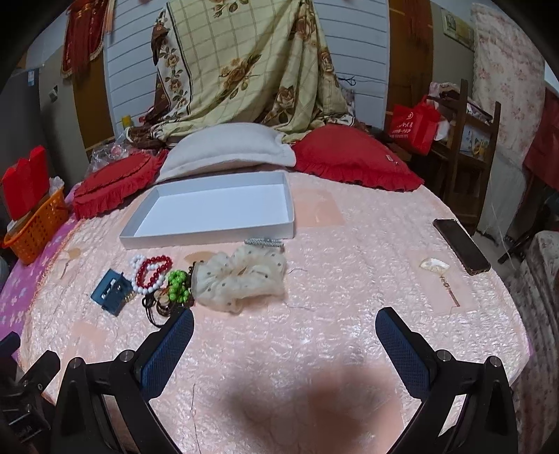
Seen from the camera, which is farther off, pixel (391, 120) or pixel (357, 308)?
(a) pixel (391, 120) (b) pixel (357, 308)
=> a
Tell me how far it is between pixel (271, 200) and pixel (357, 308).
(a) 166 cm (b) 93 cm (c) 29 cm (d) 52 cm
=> c
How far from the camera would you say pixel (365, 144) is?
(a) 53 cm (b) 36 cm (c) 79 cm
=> a
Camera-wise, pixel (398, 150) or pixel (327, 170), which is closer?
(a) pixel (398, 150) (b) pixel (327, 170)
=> b
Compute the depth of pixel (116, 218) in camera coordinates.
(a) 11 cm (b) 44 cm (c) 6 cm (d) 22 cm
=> b
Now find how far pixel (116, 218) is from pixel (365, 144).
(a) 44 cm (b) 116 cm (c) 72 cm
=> c
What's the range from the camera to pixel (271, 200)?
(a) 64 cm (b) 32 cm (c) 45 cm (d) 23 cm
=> c
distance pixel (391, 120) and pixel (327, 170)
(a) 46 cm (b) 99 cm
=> b
